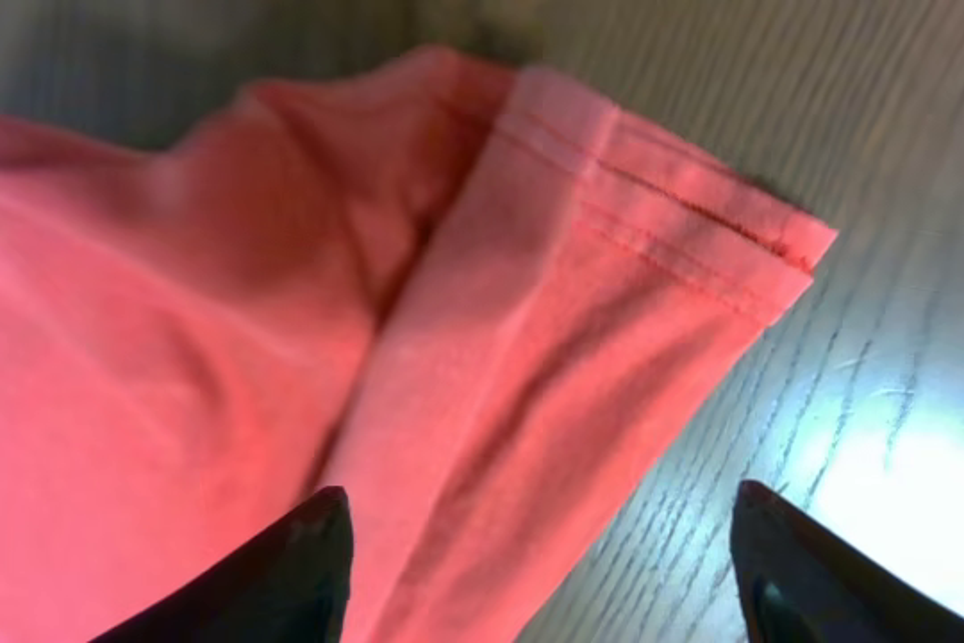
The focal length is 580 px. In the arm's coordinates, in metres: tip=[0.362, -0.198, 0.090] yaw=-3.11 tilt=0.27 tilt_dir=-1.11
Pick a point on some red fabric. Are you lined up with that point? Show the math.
Red fabric: pixel (432, 270)
Going straight down, the gripper lands at: (573, 370)
Error right in the image ≈ -0.046 m
Error up in the image ≈ 0.032 m
Image right, in the arm's axes = (cos(yaw), sin(yaw)) = (cos(-3.11), sin(-3.11)) = (-1.000, -0.032)
Image up, in the arm's axes = (-sin(yaw), cos(yaw)) = (0.032, -1.000)
Move = error right · image right + error up · image up = -0.046 · (-1.000, -0.032) + 0.032 · (0.032, -1.000) = (0.047, -0.031) m
Goal = tip + move = (0.362, -0.198) + (0.047, -0.031) = (0.409, -0.229) m
Length of the move = √(0.047² + (-0.031)²) = 0.056 m
Lined up (within 0.02 m)? 0.056 ≥ 0.02, so no
